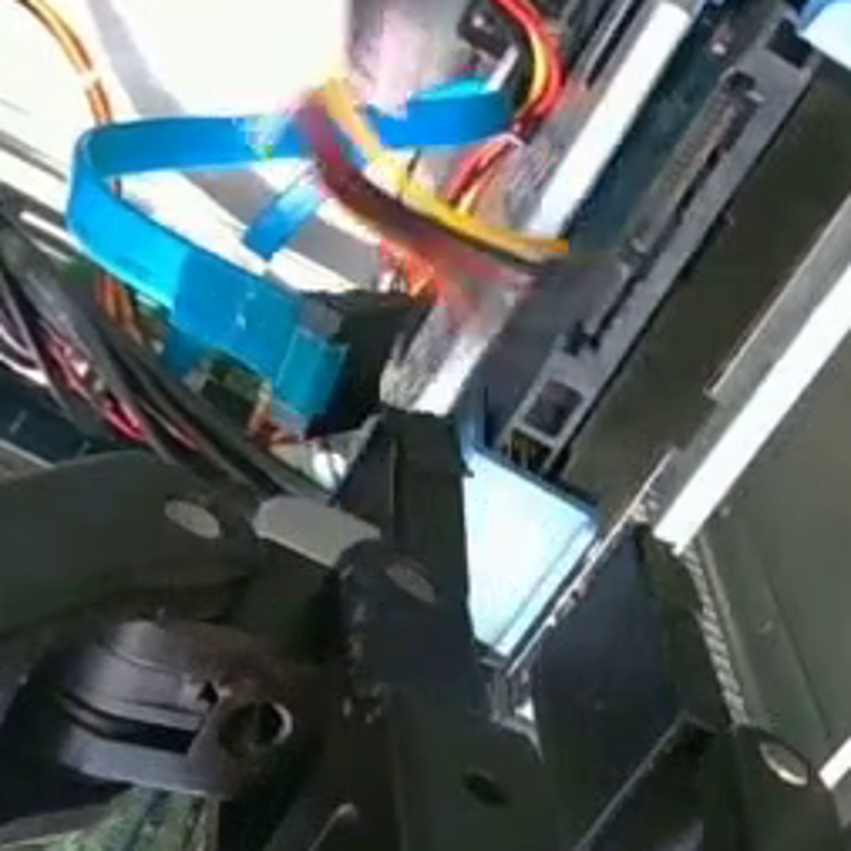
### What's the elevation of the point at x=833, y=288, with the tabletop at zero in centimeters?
15.3 centimeters

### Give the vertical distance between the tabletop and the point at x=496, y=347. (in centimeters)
14.7 centimeters

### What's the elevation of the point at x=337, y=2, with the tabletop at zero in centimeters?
0.0 centimeters

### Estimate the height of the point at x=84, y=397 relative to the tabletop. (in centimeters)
6.3 centimeters

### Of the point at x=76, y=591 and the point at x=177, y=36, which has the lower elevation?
the point at x=177, y=36

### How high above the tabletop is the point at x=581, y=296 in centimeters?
14.9 centimeters

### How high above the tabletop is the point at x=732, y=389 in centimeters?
15.1 centimeters

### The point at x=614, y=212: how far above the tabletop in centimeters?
14.8 centimeters

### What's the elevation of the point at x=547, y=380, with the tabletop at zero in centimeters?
15.0 centimeters

